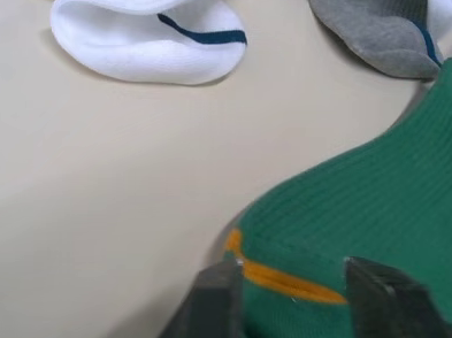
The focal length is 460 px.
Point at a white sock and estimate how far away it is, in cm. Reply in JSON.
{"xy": [114, 32], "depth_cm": 16.4}
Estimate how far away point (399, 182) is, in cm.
17.3
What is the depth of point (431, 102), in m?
0.206
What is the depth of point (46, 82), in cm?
15.3
